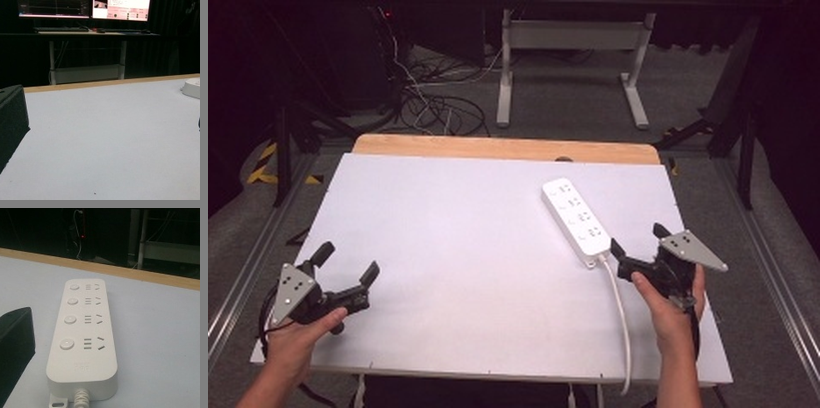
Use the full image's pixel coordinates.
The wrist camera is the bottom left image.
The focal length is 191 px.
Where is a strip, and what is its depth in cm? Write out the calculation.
Location: (83, 338)
Edges: (52, 343), (114, 343)
Size in pixels = 114 − 52 = 62 px
Real size ≈ 6.7 cm
Depth = focal length × real size / size in pixels = 191 × 6.7 / 62 = 20.6 cm
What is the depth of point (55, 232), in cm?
167.0
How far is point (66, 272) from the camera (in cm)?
44.5
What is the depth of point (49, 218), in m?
1.575
